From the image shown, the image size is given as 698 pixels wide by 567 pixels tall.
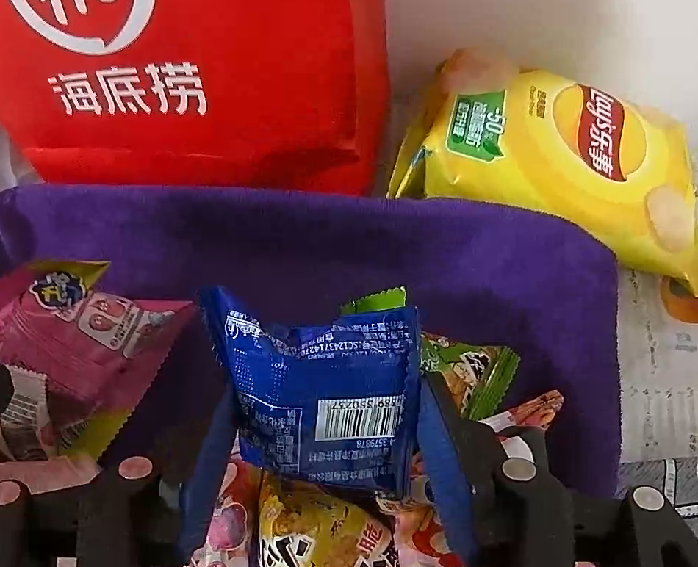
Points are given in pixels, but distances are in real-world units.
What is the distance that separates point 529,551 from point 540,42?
0.277 meters

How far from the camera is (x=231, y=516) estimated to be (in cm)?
13.2

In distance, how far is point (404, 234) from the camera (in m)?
0.204

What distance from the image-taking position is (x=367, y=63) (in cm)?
17.8

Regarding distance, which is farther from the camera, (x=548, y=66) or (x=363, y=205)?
(x=548, y=66)

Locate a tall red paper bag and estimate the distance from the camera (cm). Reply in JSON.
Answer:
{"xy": [172, 25], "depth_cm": 14.4}

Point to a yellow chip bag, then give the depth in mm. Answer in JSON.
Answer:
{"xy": [554, 164], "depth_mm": 203}

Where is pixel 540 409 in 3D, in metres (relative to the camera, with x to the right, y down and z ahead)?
(0.065, 0.043, 0.140)

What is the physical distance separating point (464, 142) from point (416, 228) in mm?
49

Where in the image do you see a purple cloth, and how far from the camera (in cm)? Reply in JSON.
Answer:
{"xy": [539, 275], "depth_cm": 18.5}

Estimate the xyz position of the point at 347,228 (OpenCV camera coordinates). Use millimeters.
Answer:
(-1, -25, 207)

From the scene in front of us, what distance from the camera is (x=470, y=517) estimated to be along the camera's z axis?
2.70 inches

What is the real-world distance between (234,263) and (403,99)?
15.6 centimetres

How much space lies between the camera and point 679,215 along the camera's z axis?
19.7 cm

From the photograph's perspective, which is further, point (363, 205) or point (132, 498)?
point (363, 205)

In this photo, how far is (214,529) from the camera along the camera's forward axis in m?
0.129

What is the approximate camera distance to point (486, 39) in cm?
24.2

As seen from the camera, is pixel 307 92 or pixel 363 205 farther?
pixel 363 205

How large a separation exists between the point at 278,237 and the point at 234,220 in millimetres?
24

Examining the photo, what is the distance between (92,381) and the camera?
0.158 meters

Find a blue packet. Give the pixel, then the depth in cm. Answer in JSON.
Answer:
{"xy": [326, 392], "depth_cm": 10.3}
